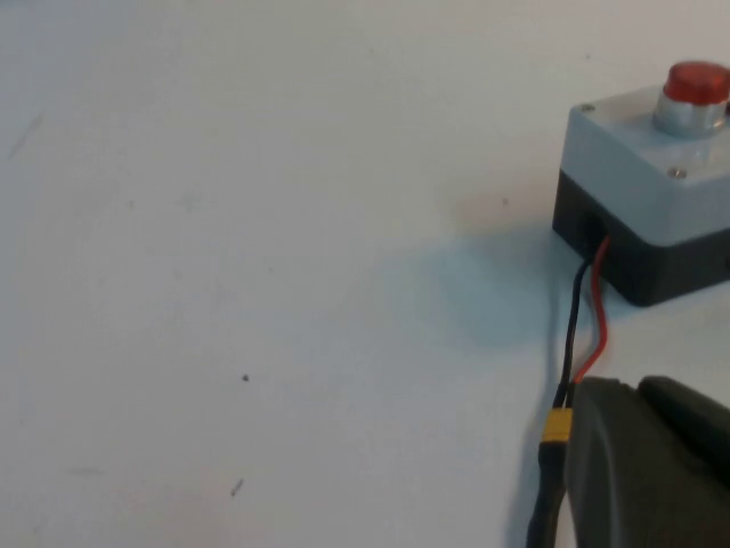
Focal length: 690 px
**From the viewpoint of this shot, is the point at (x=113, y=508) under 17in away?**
yes

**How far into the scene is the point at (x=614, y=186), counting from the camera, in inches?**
The camera is 11.6in from the point at (x=614, y=186).

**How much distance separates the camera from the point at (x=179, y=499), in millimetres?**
The point at (x=179, y=499) sits about 251mm away.

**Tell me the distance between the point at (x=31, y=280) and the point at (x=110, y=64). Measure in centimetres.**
~26.9cm

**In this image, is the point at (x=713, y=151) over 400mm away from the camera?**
no

